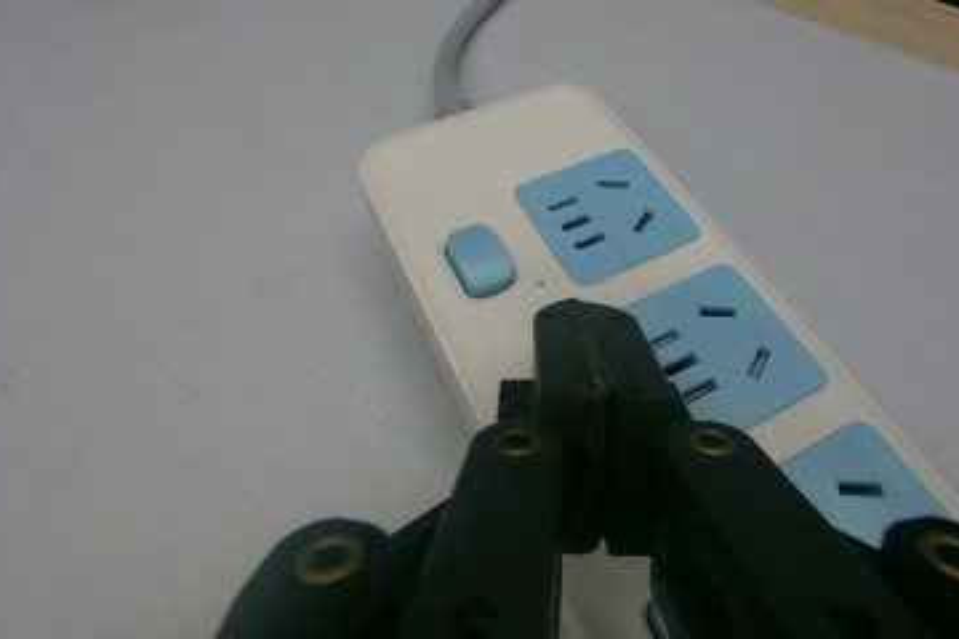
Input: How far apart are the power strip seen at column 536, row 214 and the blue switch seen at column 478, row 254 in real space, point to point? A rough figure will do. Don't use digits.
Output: Two centimetres.
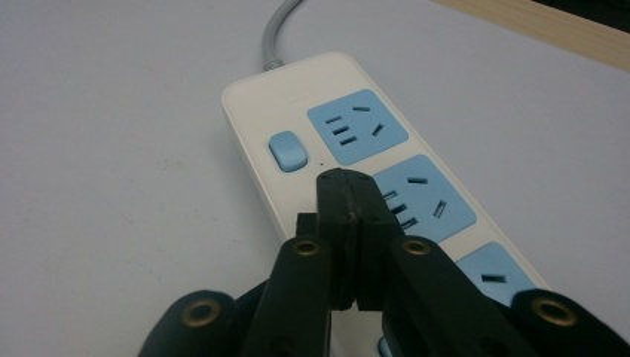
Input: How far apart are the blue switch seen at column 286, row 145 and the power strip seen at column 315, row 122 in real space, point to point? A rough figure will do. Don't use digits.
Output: Two centimetres.
